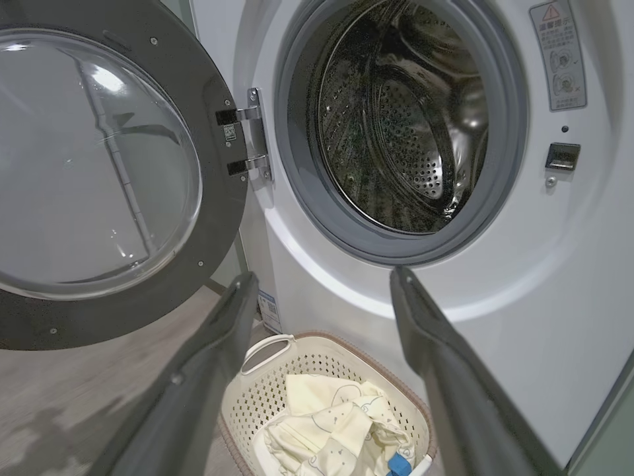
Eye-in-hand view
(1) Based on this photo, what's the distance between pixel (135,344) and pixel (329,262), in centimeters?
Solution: Estimated: 61 centimetres.
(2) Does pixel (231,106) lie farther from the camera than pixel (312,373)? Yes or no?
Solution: no
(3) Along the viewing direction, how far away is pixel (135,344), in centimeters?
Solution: Close to 82 centimetres.
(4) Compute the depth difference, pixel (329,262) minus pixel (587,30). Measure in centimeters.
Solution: 31 centimetres behind.
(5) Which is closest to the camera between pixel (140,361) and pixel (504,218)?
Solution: Pixel (504,218), by the look of it.
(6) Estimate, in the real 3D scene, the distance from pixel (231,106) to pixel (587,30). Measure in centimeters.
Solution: Somewhere around 41 centimetres.
